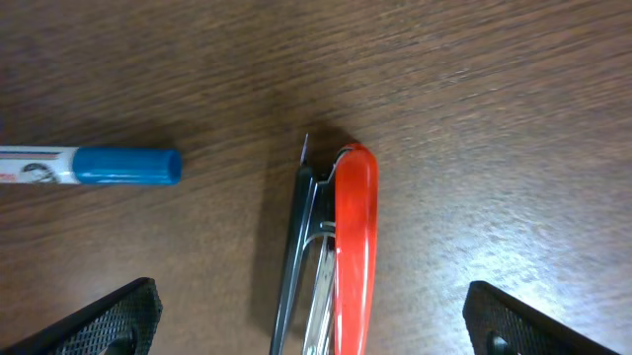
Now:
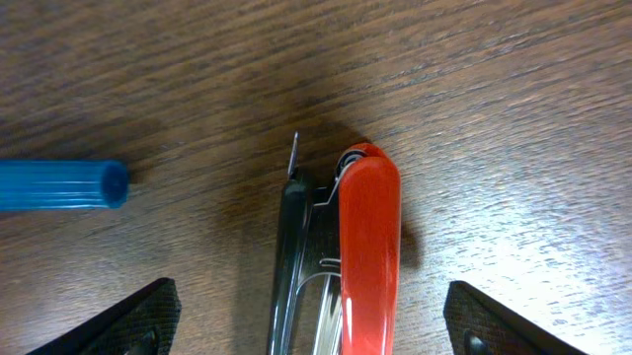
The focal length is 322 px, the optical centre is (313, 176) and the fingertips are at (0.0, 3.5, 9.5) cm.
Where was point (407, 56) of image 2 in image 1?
[385, 83]
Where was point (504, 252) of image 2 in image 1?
[459, 230]
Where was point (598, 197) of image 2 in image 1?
[525, 189]
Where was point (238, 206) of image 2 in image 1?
[260, 189]
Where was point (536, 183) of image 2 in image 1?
[480, 178]
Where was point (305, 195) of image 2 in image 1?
[312, 176]
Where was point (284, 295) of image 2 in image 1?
[293, 255]
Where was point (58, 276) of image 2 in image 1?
[121, 240]
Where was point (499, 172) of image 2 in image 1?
[452, 168]
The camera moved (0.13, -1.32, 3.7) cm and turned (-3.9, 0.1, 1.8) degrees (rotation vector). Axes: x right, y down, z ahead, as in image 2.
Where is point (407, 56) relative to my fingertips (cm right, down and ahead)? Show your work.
Same point in image 1: (385, 83)
Lens distortion: small
Without the rotation = (385, 83) rotated by (3.9, -0.1, -1.8) degrees = (383, 57)
Shift in x = 383 − 407 = -24 px
Pixels from centre = 383 − 313 = 70 px
Depth = (focal length × move right − pixels from centre × move ahead) ÷ shift = (322 × 0.13 − 70 × 3.7) ÷ (-24) = (41.86 − 259) ÷ (-24) = -217.14 ÷ (-24) = 9.0 cm
Right of the camera = (x − centre x) × depth ÷ focal length = (407 − 313) × 9.0 ÷ 322 = 2.6 cm
Down from the camera = (y − centre y) × depth ÷ focal length = (56 − 176) × 9.0 ÷ 322 = -3.4 cm
From the fingertips = (right, down, depth) − fingertips = (2.6, -3.4, 9.0) − (0.0, 3.5, 9.5) = (2.6, -6.9, -0.5) cm
If I closed now, would that point be between the fingertips? no
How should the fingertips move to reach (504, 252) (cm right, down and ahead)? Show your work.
Same point in image 1: (459, 230)
Lens distortion: small
Without the rotation = (459, 230) rotated by (3.9, -0.1, -1.8) degrees = (458, 203)
Shift in y = 203 − 252 = -49 px
Pixels from centre = 203 − 176 = 27 px
Depth = (focal length × move down − pixels from centre × move ahead) ÷ shift = (322 × (-1.32) − 27 × 3.7) ÷ (-49) = (-425.04 − 99.9) ÷ (-49) = -524.94 ÷ (-49) = 10.7 cm
Right of the camera = (x − centre x) × depth ÷ focal length = (504 − 313) × 10.7 ÷ 322 = 6.3 cm
Down from the camera = (y − centre y) × depth ÷ focal length = (252 − 176) × 10.7 ÷ 322 = 2.5 cm
From the fingertips = (right, down, depth) − fingertips = (6.3, 2.5, 10.7) − (0.0, 3.5, 9.5) = (6.3, -1.0, 1.2) cm
If I closed now, would that point be between the fingertips? no
